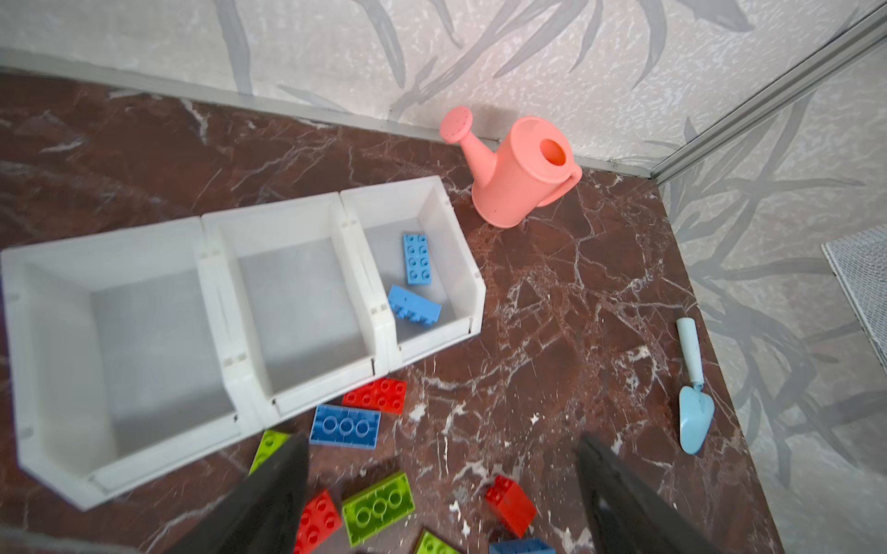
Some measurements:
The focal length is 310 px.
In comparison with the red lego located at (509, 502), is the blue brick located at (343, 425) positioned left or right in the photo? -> left
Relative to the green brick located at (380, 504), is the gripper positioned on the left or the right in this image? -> right
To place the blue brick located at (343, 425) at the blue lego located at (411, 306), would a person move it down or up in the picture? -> up
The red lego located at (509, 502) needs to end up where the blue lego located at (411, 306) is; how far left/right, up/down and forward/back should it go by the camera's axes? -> 11cm left, 19cm up, 3cm forward
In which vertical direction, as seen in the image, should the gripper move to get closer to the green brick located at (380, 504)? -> down
